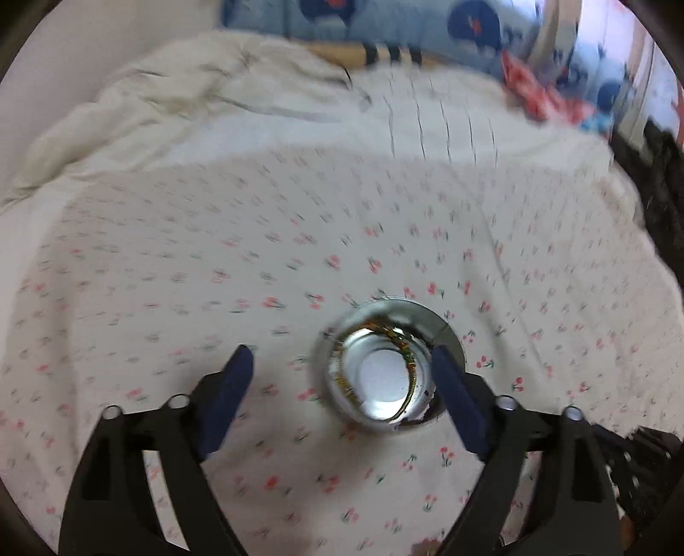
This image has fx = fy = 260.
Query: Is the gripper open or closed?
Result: Open
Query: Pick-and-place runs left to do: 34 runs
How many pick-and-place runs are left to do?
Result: 34 runs
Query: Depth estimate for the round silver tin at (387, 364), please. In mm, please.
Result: 207 millimeters.
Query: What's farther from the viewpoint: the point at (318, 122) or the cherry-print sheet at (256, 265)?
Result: The point at (318, 122).
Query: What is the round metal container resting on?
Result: It is resting on a white sheet with a small red print.
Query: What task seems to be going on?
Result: The gripper seems to be putting a thin cord-like loop into a shiny round container or taking it out.
